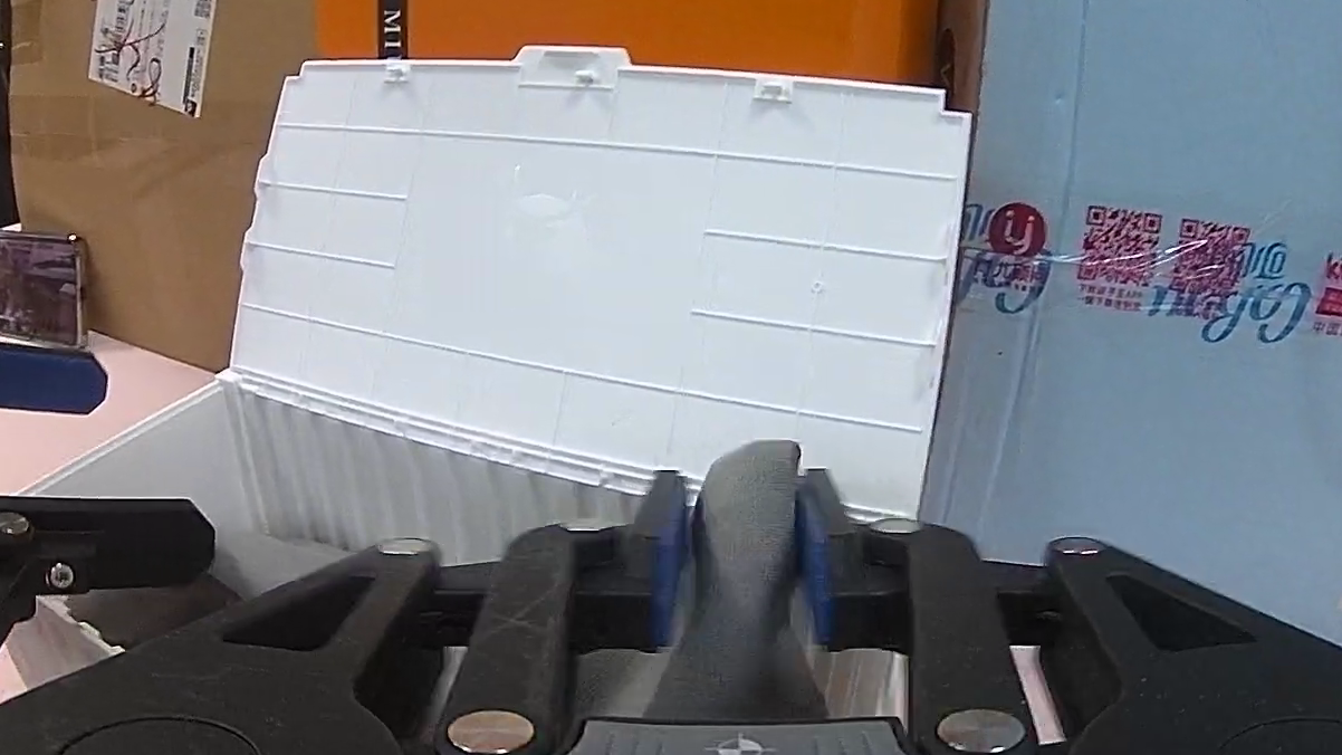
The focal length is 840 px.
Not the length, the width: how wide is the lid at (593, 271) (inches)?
4in
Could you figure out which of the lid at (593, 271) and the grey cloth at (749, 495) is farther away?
The lid
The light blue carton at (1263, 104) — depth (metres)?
0.20m
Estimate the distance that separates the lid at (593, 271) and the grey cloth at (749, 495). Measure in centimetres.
9cm
